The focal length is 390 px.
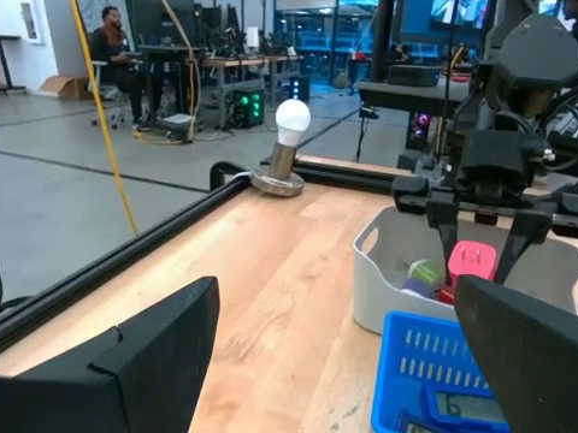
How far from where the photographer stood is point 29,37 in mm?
5191

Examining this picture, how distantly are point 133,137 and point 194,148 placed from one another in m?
0.829

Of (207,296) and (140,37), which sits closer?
(207,296)

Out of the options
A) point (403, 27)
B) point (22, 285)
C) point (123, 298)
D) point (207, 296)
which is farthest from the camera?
point (22, 285)

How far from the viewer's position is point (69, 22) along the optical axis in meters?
5.273

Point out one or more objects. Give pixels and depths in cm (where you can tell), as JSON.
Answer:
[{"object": "blue basket", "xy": [440, 360], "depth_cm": 29.7}, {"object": "white bin", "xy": [384, 279]}, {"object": "pink plug", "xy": [469, 260], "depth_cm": 33.6}]

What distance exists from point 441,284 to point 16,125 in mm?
5535

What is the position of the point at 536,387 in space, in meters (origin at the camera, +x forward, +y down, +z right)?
(0.074, 0.033, 0.048)

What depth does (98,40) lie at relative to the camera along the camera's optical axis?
13.073ft

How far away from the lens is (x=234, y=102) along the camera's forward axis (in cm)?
484.1

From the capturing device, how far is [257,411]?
0.927ft

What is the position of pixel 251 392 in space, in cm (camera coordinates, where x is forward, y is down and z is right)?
(29.8, 13.6, -2.9)

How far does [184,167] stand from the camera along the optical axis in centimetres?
342.8

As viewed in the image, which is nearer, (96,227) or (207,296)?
(207,296)

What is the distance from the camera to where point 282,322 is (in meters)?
0.375

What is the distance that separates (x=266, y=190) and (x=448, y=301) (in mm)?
371

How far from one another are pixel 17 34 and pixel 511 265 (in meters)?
6.618

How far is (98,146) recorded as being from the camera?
3961 mm
